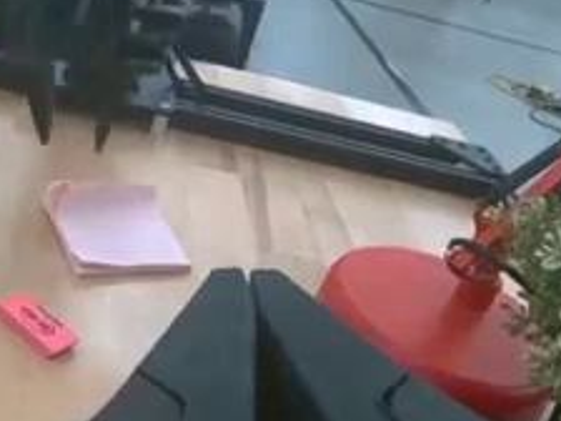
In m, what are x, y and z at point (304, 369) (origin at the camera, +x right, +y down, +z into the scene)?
(0.002, 0.015, 0.079)

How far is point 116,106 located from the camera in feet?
2.141

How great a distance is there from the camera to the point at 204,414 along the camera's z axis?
0.068 meters

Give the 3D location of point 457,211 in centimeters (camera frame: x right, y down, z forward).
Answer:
(14.8, 0.1, 72.7)

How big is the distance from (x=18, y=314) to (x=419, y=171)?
0.431 metres

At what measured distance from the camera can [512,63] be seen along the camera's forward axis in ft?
14.328

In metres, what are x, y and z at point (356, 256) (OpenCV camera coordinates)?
(0.047, 0.029, 0.535)

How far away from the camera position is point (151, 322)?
44.9cm

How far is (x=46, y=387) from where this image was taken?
378mm

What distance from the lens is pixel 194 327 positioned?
88 mm

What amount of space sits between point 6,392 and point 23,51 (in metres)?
0.181

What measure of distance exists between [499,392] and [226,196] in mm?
241

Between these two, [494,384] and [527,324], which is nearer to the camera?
[527,324]

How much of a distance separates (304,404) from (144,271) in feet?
1.386

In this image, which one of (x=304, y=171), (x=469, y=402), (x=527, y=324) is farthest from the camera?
(x=304, y=171)

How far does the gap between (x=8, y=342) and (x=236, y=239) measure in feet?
0.653

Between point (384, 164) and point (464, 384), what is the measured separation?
309mm

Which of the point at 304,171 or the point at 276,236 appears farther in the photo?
the point at 304,171

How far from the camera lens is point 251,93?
0.759 meters

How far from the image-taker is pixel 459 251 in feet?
1.618

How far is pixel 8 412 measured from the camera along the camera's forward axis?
357 mm

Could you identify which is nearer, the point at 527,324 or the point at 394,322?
the point at 527,324

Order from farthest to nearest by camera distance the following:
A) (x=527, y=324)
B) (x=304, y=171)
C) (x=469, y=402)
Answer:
1. (x=304, y=171)
2. (x=469, y=402)
3. (x=527, y=324)
